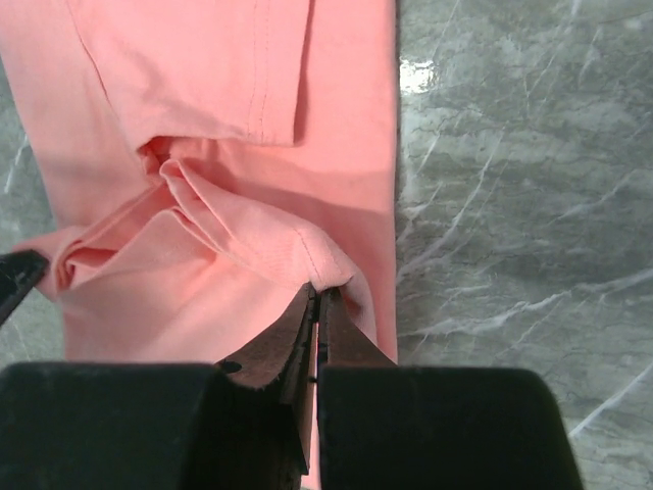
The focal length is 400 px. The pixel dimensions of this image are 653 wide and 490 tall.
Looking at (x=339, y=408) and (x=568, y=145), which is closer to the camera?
(x=339, y=408)

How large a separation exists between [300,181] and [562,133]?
0.110 metres

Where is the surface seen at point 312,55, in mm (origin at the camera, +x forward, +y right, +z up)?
(167, -9, 78)

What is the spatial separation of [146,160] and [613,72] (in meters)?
0.201

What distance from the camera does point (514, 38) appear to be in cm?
14.4

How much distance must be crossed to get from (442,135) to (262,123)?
0.078m

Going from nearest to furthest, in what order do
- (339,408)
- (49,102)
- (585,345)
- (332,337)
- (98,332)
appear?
(339,408) → (332,337) → (585,345) → (49,102) → (98,332)

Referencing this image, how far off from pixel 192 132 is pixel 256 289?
3.16 inches

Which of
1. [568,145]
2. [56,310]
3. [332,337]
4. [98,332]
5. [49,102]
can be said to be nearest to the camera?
[332,337]

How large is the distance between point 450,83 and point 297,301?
10.5 centimetres

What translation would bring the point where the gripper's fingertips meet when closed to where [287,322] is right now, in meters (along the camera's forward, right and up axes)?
(-0.046, -0.007, -0.002)

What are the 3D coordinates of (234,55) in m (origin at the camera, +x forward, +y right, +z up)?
(0.176, -0.044, 0.083)

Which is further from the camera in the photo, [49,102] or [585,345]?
[49,102]

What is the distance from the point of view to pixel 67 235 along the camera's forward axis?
0.719 feet

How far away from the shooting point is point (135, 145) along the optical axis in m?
0.189

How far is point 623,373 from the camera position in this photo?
16.9 centimetres

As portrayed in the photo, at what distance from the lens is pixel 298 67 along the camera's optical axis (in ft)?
0.551

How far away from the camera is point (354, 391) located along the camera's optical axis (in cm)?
3.2

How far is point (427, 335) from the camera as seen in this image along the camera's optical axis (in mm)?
198

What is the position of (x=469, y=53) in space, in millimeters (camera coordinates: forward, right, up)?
(151, 51, 72)

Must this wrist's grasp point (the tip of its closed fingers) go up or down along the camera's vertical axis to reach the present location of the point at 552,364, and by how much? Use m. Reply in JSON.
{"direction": "down", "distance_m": 0.037}

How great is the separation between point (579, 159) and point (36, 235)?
1.103 feet

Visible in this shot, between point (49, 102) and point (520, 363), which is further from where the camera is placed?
point (49, 102)

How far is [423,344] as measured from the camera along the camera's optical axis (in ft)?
0.656

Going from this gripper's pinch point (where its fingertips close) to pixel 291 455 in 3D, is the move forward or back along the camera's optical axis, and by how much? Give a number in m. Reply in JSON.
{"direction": "back", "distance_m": 0.080}

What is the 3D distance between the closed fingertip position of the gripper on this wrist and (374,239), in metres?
0.047

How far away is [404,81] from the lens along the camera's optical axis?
0.163m
